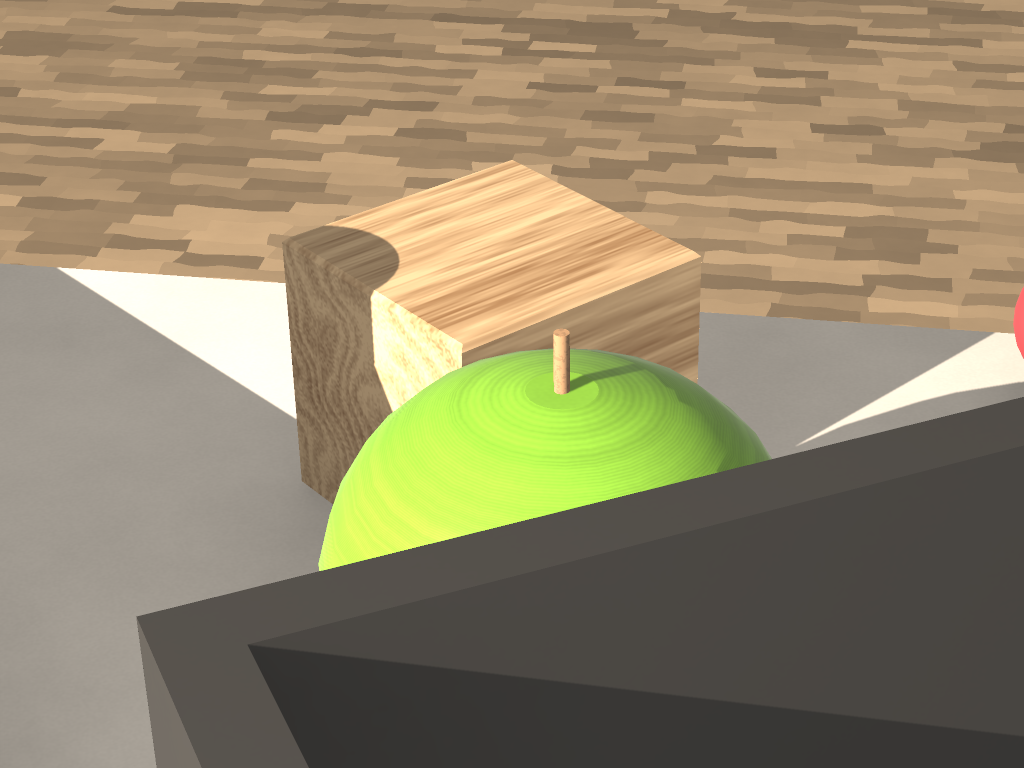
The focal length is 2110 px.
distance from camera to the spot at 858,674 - 23 cm
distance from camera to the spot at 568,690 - 21 cm
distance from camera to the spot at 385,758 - 21 cm
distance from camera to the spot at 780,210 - 221 cm
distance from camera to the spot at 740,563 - 22 cm
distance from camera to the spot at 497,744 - 21 cm
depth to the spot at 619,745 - 22 cm
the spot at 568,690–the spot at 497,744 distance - 1 cm
